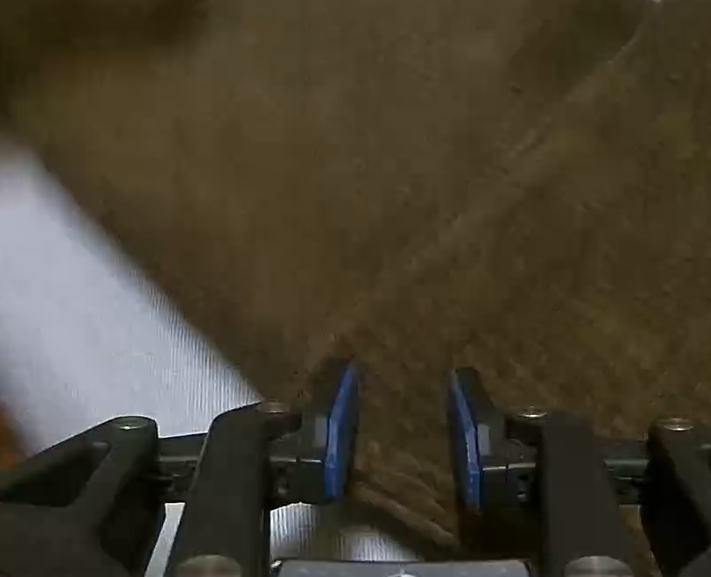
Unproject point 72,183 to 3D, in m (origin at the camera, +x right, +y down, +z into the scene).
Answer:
(-0.116, -0.041, 0.250)

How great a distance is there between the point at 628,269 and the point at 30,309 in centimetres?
21.2

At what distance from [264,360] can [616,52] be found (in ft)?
0.618

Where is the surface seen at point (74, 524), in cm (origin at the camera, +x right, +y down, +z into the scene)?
(-3.1, 2.7, 6.5)

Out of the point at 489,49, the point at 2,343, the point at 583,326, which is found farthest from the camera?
the point at 489,49

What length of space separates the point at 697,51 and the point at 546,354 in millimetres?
135

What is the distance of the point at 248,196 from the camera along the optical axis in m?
0.233

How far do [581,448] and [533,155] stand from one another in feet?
0.517

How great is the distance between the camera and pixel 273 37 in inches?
10.65

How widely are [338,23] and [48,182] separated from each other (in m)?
0.143

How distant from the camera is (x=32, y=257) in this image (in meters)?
0.238

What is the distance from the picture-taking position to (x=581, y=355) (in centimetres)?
18.7

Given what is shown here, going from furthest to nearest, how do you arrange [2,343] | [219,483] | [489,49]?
[489,49] → [2,343] → [219,483]

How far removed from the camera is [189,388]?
0.210 meters

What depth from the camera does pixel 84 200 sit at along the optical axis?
0.246m

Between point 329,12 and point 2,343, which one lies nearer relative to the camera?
point 2,343

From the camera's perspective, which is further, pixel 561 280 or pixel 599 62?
pixel 599 62

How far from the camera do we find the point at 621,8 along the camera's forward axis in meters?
0.258

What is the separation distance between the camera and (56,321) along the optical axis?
0.225 m

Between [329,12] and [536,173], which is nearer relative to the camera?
[536,173]

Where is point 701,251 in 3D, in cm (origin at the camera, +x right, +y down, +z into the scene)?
(11.3, -1.0, 19.4)

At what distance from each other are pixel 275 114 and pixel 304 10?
6.4cm

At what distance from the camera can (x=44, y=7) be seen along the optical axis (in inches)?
11.00
